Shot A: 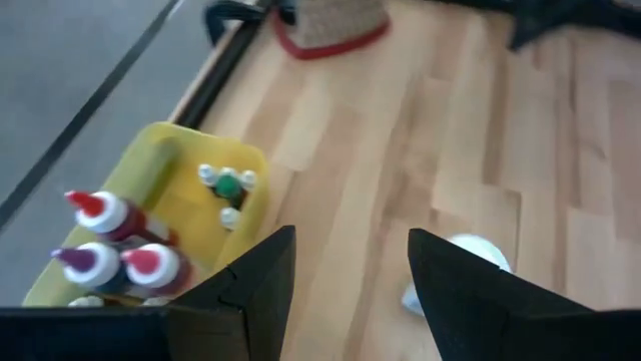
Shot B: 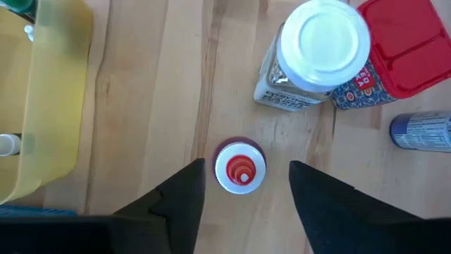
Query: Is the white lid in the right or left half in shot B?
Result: right
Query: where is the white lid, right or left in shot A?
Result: left
